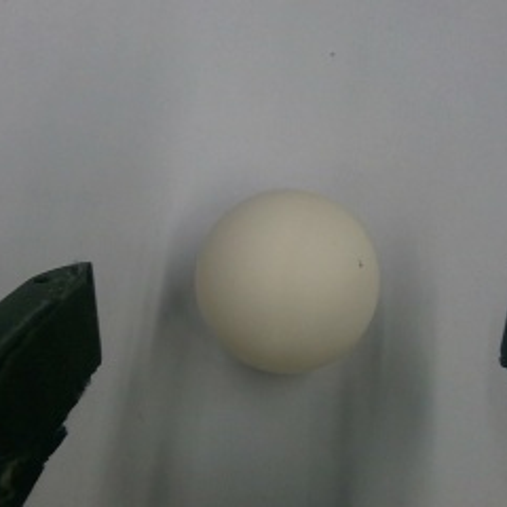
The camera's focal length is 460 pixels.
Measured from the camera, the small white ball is 8.7 centimeters away.
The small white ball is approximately 3.8 centimeters in width.
